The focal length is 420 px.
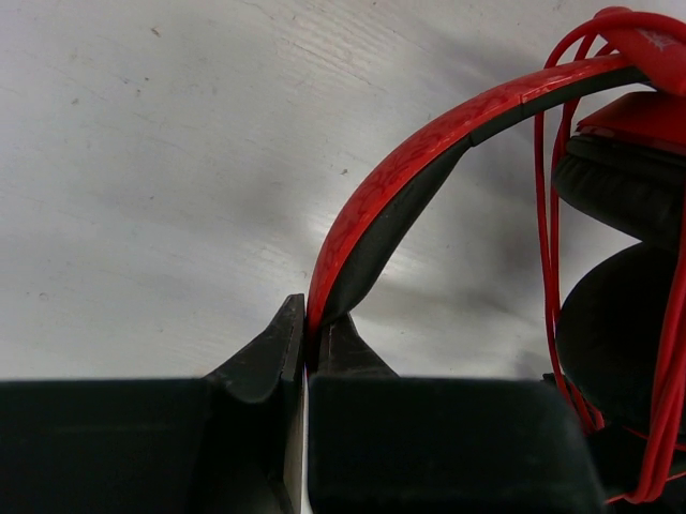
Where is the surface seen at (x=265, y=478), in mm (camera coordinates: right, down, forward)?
(-11, 34, 66)

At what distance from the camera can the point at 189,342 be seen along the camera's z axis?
8.75 inches

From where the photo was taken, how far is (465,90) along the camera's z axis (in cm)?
19.1

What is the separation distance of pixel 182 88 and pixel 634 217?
6.59 inches

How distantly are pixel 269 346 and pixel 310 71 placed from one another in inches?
5.05

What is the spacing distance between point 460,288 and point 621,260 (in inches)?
3.40

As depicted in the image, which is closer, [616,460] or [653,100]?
[653,100]

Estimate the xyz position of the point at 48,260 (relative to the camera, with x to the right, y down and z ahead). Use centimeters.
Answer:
(-13.3, 0.0, 19.3)

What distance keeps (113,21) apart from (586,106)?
0.212 m

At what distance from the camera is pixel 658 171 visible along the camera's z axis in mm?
111

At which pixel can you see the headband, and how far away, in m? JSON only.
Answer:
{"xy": [430, 161], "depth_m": 0.108}

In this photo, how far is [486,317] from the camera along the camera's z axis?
24.6 centimetres

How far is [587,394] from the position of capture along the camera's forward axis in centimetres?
16.0

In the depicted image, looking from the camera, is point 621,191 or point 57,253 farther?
point 57,253

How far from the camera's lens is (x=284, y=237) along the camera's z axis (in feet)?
0.677

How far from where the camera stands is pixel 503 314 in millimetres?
247

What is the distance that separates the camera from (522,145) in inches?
8.10

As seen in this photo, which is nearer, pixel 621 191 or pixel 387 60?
pixel 621 191
